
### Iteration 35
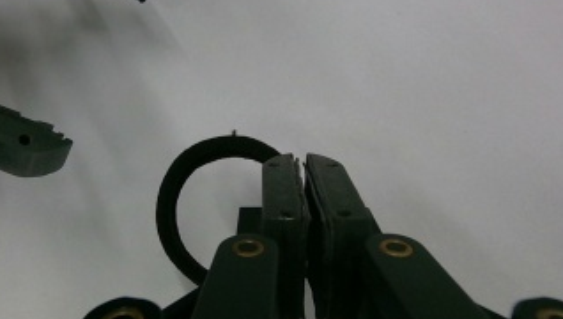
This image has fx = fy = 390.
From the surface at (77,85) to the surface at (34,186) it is five centimetres.

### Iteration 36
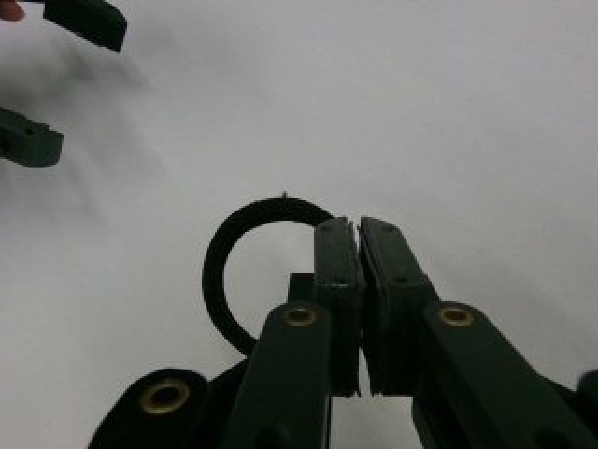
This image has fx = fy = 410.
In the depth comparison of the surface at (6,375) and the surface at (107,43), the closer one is the surface at (6,375).
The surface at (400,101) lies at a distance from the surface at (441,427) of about eighteen centimetres.

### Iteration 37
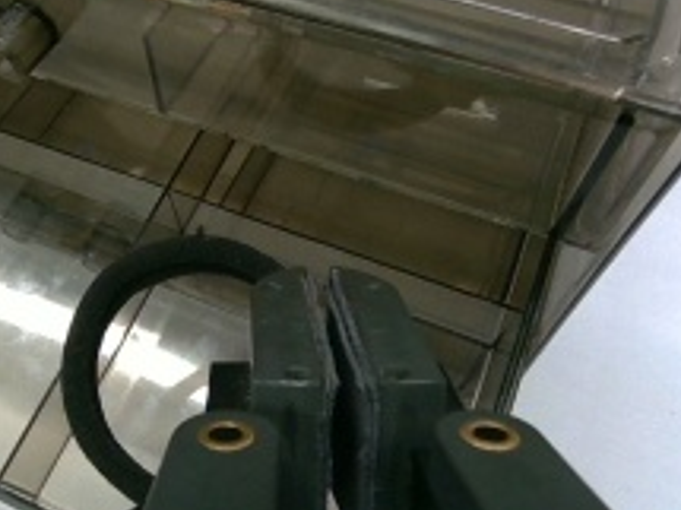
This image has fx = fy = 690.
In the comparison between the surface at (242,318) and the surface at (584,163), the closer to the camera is the surface at (584,163).
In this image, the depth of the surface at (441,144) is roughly eleven centimetres.
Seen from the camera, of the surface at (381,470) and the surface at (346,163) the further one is the surface at (346,163).
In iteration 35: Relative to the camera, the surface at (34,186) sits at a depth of fifteen centimetres.

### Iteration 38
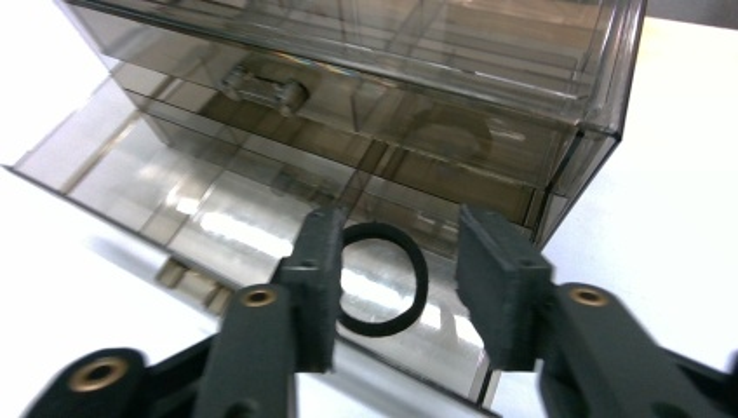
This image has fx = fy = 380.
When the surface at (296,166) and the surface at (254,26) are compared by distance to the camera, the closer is the surface at (254,26).
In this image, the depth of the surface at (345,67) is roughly twelve centimetres.
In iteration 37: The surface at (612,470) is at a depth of seventeen centimetres.
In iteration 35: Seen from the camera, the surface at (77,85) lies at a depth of seventeen centimetres.

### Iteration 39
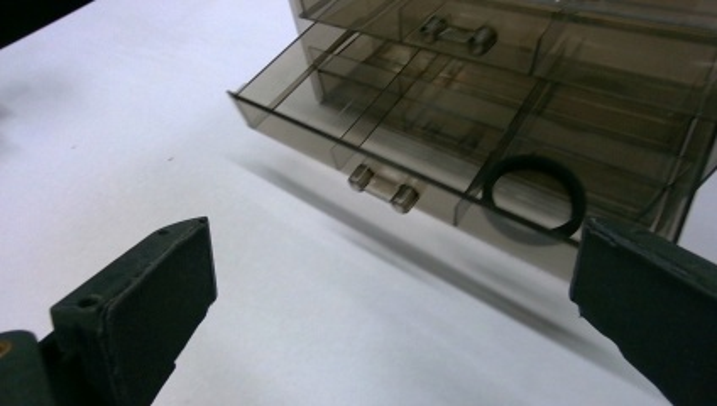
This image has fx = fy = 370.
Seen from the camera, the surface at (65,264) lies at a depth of twenty-four centimetres.
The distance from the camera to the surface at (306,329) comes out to nineteen centimetres.
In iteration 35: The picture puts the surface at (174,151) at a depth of fifteen centimetres.
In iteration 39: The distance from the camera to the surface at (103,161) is thirty centimetres.
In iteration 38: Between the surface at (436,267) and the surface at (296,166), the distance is ten centimetres.
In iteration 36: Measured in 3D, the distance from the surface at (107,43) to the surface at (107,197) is nine centimetres.
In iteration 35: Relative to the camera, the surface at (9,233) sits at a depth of fourteen centimetres.
